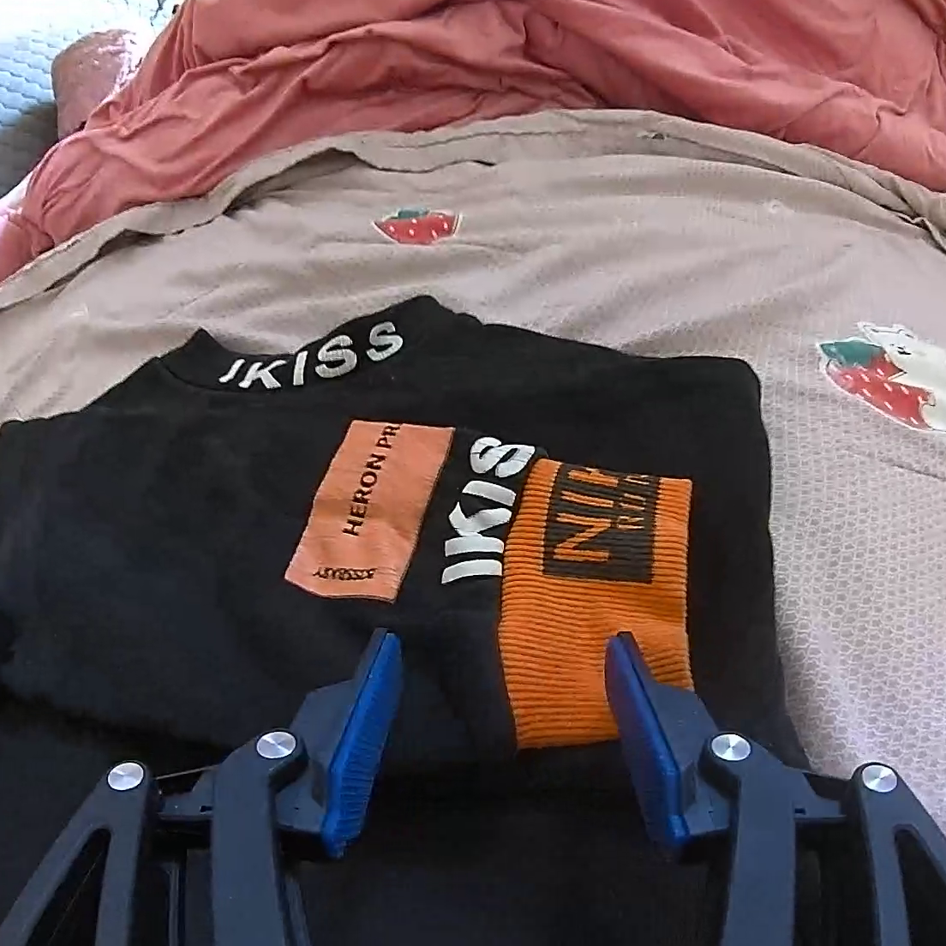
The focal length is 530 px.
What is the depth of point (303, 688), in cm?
12.8
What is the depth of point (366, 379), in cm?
21.5
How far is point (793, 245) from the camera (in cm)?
28.5
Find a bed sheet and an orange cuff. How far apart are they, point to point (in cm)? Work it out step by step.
Bed sheet: pixel (937, 593), depth ≈ 14.3 cm
Orange cuff: pixel (592, 602), depth ≈ 14.1 cm
Offset in the image plane ≈ 13.6 cm
Depth offset = 14.3 - 14.1 = 0.2 cm
Total distance = √(offset in the image plane² + depth offset²) = √(13.6² + 0.2²) = 13.6 cm
